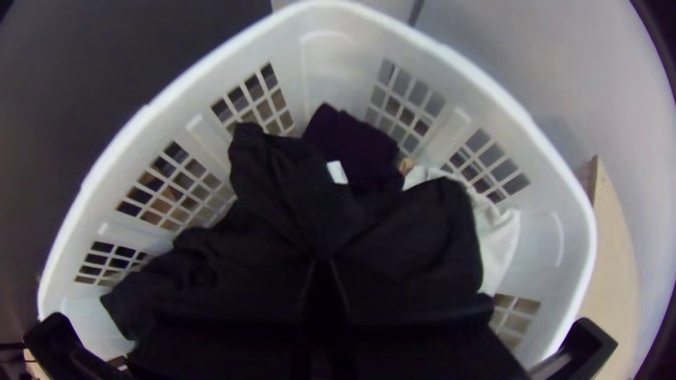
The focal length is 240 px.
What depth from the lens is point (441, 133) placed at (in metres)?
0.243

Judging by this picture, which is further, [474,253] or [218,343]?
[474,253]

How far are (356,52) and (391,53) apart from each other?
0.045 meters

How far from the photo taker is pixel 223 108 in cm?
23.3

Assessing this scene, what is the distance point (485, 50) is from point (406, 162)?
12.06 inches

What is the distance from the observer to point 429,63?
7.52 inches

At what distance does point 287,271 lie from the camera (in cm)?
7.3

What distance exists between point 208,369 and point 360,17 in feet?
0.926

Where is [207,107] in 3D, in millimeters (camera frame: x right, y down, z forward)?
(-114, -88, 215)

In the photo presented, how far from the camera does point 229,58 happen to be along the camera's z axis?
0.640 feet

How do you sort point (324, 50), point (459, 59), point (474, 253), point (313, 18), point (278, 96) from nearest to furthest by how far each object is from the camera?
point (459, 59)
point (474, 253)
point (313, 18)
point (324, 50)
point (278, 96)

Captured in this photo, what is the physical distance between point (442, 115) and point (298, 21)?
18.7cm

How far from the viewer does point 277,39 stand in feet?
0.712

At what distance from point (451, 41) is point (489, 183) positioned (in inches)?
13.34

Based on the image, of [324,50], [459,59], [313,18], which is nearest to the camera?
[459,59]

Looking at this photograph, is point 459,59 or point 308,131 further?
point 308,131

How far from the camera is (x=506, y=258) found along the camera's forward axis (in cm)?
20.2

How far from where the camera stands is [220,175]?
0.970ft

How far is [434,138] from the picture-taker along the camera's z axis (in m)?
0.257

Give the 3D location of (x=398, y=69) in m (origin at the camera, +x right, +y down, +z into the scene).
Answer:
(0.082, -0.133, 0.224)

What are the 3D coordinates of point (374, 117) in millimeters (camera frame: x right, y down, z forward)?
(72, -102, 307)

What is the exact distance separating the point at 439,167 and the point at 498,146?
0.312 feet

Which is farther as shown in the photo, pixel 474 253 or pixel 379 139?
pixel 379 139
